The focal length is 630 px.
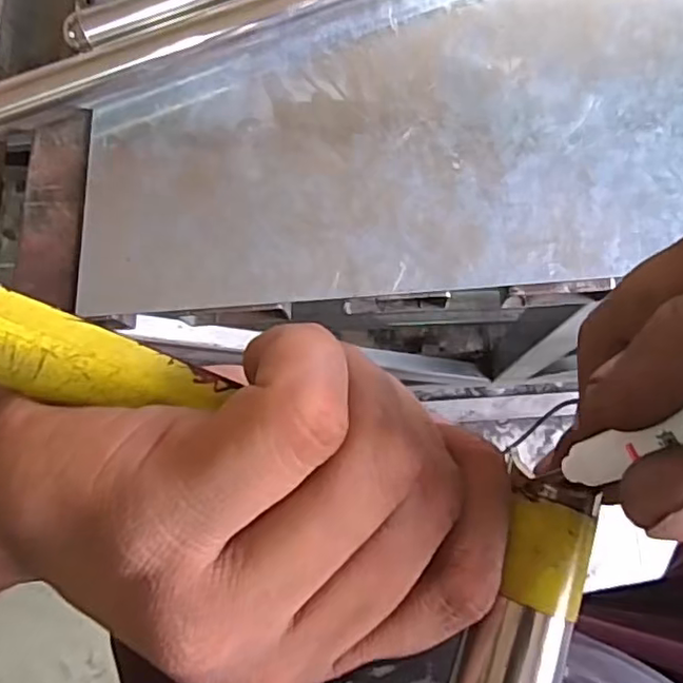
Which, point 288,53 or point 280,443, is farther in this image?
point 288,53

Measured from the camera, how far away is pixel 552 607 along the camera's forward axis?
0.519 feet

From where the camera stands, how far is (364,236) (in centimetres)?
28.7

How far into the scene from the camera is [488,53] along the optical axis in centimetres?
29.8

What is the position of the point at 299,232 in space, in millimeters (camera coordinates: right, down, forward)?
(-18, -53, 289)

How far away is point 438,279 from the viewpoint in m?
0.281

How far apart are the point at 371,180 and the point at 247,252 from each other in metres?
0.068

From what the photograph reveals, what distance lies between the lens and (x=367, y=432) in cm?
12.7

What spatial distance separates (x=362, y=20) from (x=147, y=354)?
243 mm

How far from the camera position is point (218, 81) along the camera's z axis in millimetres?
310

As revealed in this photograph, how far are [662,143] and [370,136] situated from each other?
14.2cm

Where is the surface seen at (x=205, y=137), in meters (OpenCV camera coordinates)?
(-0.067, -0.102, 0.304)

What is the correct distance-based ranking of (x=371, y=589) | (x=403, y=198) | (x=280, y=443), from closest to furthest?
1. (x=280, y=443)
2. (x=371, y=589)
3. (x=403, y=198)

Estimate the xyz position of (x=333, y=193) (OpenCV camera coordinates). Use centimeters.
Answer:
(-0.3, -7.2, 29.1)

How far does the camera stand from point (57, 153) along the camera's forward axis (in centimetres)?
30.8

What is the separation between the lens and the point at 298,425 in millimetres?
117

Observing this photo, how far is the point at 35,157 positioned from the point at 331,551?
0.267m

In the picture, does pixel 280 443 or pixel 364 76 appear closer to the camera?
pixel 280 443

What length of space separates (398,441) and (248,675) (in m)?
0.059

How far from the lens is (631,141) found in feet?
0.934

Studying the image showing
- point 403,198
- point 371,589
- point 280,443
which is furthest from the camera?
point 403,198

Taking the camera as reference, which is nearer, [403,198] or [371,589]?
[371,589]
